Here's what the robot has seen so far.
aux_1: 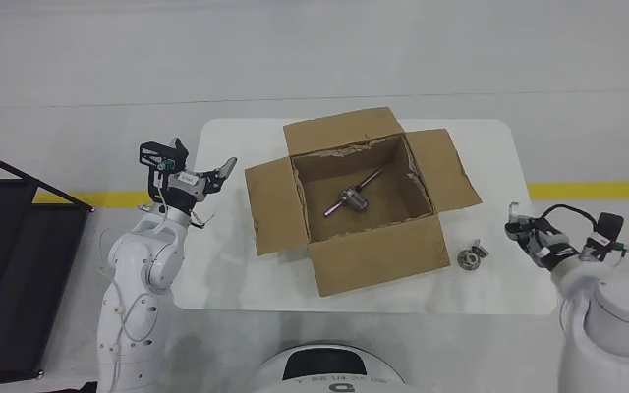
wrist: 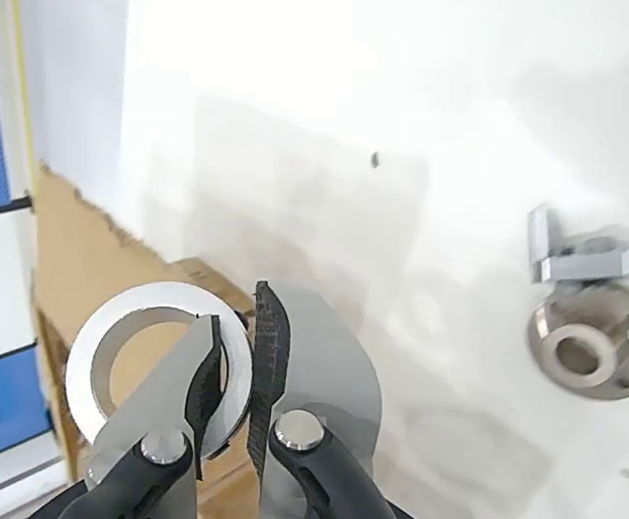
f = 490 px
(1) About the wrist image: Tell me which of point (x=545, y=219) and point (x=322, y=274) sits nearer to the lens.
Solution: point (x=545, y=219)
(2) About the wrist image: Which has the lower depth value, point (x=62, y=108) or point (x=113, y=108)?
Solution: point (x=113, y=108)
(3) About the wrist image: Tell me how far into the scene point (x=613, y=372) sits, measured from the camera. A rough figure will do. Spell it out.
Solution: two hundred eighteen millimetres
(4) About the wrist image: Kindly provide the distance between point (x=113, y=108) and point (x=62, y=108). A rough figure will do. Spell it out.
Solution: five hundred ninety-two millimetres
